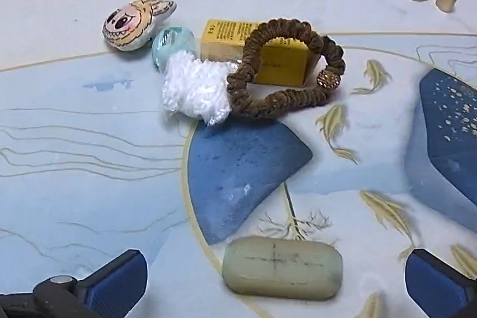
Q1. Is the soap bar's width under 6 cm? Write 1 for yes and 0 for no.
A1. 1

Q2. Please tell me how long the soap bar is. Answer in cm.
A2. 5.3 cm

